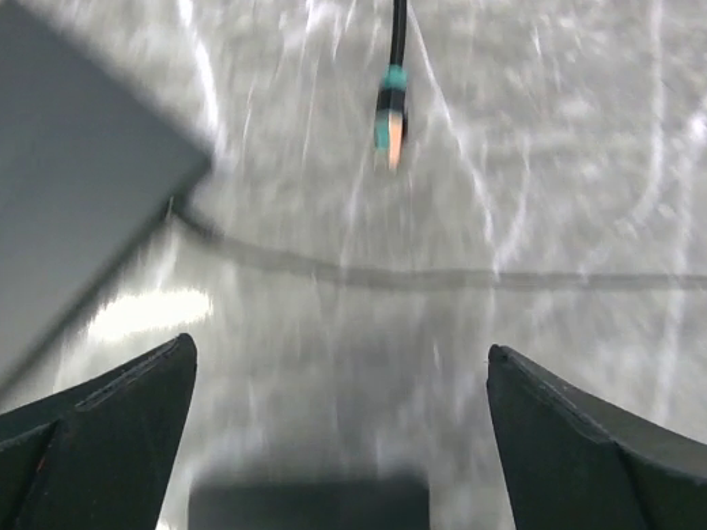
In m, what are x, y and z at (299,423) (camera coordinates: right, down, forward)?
(-0.024, 0.072, 0.239)

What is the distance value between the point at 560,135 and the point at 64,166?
0.236m

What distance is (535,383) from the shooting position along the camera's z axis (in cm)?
11.0

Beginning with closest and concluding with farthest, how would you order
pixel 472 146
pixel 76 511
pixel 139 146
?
pixel 76 511 → pixel 139 146 → pixel 472 146

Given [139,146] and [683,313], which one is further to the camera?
[683,313]

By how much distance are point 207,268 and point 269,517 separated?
10.9 cm

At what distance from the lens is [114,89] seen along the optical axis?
0.715 feet

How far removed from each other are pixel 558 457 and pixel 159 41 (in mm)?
243

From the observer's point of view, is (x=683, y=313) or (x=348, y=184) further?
(x=683, y=313)

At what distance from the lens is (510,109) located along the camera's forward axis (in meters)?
0.279

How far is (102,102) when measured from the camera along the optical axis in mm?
216

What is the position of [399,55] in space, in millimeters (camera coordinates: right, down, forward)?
(21, -98, 253)

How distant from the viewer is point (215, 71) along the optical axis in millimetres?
252

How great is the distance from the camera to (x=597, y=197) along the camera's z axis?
0.927 ft

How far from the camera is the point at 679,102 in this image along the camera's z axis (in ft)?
0.985

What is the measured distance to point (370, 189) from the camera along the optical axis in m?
0.259

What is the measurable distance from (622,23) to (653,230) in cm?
11.7

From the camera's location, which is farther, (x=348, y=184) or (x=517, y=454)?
(x=348, y=184)

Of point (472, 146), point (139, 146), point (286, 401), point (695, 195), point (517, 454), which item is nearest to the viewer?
point (517, 454)

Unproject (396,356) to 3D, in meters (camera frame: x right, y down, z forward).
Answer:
(0.020, 0.044, 0.251)

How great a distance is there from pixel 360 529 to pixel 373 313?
3.72 inches

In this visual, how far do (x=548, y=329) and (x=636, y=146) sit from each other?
116 millimetres

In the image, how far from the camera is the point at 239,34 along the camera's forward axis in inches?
10.11
